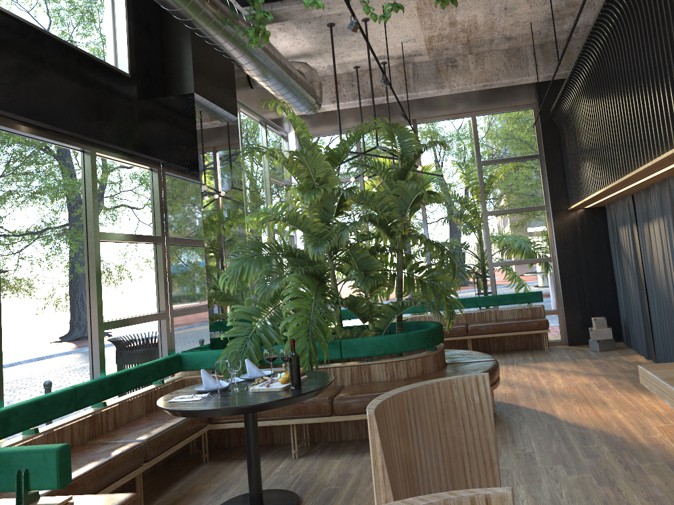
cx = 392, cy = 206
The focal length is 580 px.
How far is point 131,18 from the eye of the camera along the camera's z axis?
5194 millimetres

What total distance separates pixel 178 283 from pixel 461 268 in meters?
4.93

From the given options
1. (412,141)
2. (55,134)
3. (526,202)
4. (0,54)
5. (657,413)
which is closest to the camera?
(0,54)

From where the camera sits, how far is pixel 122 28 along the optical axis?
507cm

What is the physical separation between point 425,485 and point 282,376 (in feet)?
8.36

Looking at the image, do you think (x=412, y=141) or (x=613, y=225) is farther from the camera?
(x=613, y=225)

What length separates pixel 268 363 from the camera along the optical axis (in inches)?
202

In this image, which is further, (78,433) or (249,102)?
(249,102)

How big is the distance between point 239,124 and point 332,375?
15.2ft

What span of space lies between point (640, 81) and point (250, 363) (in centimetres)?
376

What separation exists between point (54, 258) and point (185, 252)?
1413mm

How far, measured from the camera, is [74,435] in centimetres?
386

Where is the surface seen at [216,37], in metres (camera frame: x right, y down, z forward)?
(-1.50, -1.43, 4.97)

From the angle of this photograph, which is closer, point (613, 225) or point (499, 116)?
point (613, 225)

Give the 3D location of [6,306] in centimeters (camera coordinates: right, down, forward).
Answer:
(-242, 63, 367)

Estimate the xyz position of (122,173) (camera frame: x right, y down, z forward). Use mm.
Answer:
(-2337, -281, 5044)

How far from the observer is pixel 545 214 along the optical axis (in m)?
9.17

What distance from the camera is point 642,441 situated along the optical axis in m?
4.22

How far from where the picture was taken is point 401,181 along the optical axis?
5.52m

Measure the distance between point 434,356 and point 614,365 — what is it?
2925 millimetres

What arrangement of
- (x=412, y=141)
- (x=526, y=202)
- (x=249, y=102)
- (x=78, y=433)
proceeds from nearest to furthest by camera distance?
(x=78, y=433), (x=412, y=141), (x=249, y=102), (x=526, y=202)

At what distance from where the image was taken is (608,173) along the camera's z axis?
20.4 ft

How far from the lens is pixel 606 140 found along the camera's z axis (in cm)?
615
